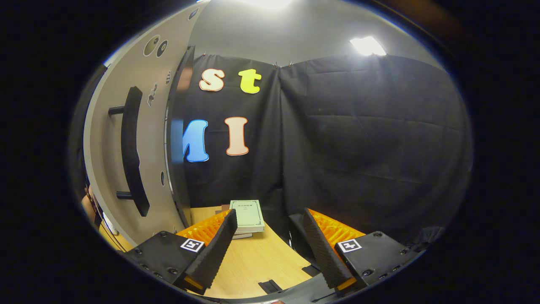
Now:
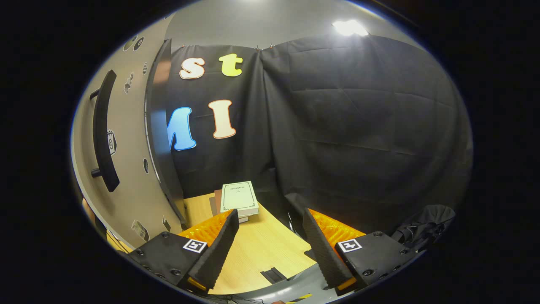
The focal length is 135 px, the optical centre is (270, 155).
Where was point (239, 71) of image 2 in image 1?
[257, 88]
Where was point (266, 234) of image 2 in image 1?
[268, 250]
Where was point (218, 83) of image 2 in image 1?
[236, 99]
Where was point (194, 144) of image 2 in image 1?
[206, 158]
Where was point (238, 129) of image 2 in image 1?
[251, 148]
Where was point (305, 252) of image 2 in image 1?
[303, 268]
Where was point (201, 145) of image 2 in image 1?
[213, 160]
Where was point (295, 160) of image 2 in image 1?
[303, 183]
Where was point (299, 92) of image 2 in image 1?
[314, 116]
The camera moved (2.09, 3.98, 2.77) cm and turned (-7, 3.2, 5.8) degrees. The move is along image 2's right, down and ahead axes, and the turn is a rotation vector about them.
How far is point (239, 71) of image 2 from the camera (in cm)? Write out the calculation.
Match in image 1: (257, 88)
Lens distortion: too large to triangulate
Depth ≈ 76.0 cm
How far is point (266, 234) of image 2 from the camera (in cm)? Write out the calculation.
Match in image 1: (268, 250)
Lens distortion: too large to triangulate
Depth ≈ 41.7 cm
